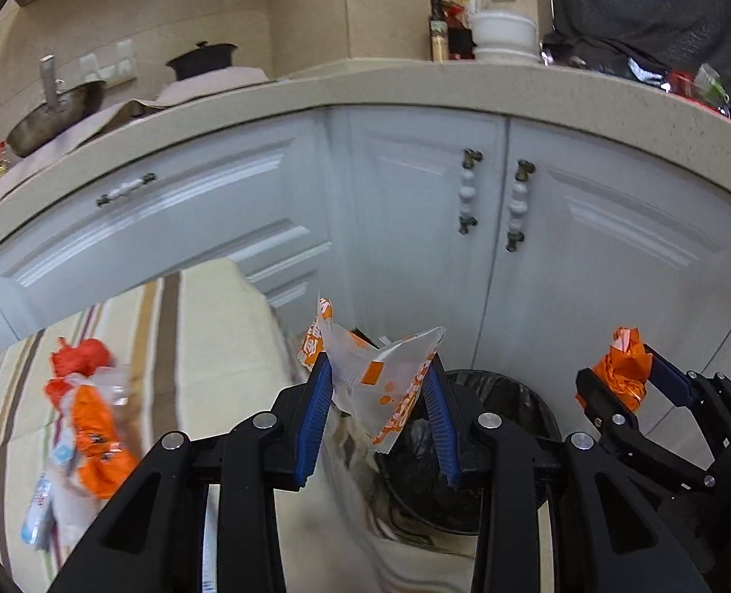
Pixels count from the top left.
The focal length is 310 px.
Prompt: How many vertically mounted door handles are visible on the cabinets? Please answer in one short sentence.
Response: Two vertically mounted door handles are visible.

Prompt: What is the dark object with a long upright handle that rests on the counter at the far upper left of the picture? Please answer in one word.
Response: Pan

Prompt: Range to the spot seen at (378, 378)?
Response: 5 inches

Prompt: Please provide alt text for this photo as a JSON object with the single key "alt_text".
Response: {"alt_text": "Black robotic grippers hold crumpled wrappers in a kitchen with pale cabinets, beside a striped cloth with more wrappers on it."}

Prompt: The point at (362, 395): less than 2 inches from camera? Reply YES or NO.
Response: NO

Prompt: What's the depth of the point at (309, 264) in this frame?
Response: 29 inches

